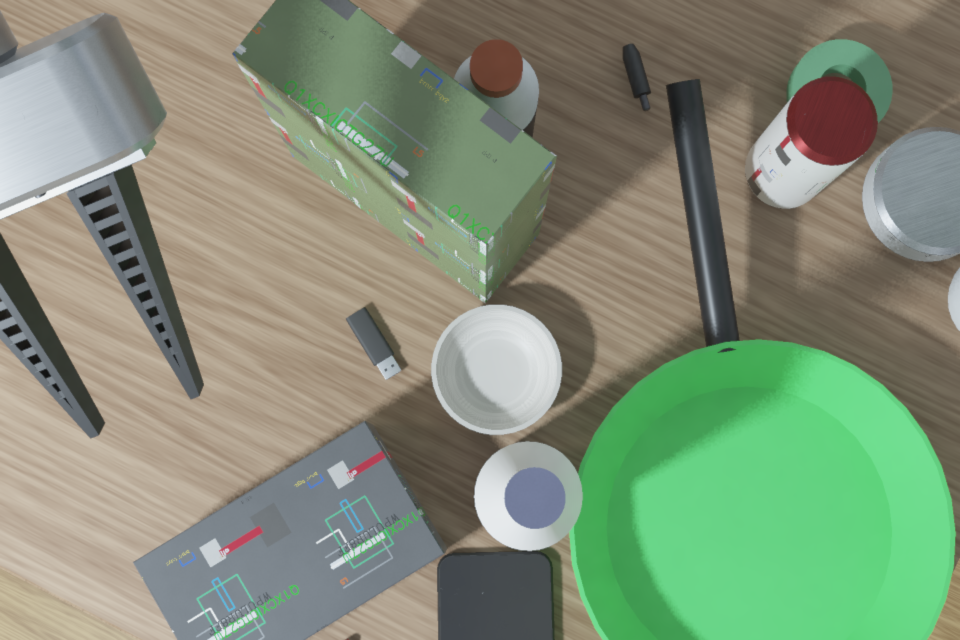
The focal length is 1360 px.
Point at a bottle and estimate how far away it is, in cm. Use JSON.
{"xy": [528, 496], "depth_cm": 66.2}
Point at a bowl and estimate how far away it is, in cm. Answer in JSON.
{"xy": [496, 369], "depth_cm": 89.7}
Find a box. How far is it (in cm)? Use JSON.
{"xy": [399, 137], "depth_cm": 69.1}
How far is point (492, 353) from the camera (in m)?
0.898
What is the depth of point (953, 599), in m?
1.567
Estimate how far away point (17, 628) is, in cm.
156.5
